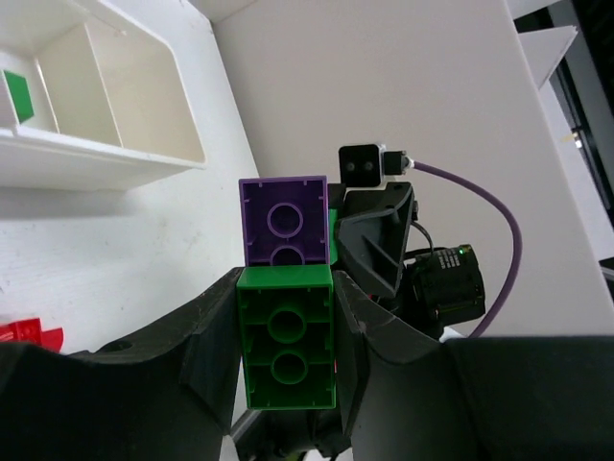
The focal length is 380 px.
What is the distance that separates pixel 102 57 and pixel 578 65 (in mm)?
4210

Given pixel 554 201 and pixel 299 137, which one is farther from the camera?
pixel 299 137

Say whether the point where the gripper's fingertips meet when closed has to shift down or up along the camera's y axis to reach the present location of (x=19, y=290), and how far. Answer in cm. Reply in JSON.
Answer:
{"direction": "down", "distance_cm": 2.3}

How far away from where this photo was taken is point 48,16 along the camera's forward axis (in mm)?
298

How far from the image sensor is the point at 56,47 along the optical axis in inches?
12.78

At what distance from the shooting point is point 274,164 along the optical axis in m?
0.817

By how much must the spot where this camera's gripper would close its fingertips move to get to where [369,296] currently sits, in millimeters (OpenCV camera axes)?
(49, 27, 119)

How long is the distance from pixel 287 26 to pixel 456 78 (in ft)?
1.205

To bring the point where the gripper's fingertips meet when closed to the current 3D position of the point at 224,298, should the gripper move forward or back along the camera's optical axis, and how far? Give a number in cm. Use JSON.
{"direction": "back", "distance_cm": 4.1}

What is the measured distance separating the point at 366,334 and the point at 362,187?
0.964 feet

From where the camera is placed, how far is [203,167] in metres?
0.379

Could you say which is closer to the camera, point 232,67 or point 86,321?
point 86,321

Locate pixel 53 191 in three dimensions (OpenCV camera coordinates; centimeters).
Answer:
(-21.9, -3.8, 31.8)

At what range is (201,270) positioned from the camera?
1.596ft

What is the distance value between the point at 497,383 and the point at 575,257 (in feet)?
2.599

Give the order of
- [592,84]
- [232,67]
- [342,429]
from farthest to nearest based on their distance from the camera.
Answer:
[592,84]
[232,67]
[342,429]

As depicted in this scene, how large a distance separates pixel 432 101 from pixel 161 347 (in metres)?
0.755

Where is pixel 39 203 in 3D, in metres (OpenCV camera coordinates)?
(-0.220, -0.027, 0.304)

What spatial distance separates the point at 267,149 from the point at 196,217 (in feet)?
1.168

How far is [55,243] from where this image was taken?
306 mm

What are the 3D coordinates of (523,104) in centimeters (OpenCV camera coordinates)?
(39.3, -24.1, 68.0)

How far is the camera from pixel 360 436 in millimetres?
72

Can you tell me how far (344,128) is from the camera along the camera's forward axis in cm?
77.0

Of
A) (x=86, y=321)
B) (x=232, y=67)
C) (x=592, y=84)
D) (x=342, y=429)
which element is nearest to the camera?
(x=86, y=321)

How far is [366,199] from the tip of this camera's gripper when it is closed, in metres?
0.194

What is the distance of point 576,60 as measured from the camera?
3.350 meters

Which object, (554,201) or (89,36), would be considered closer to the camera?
(89,36)
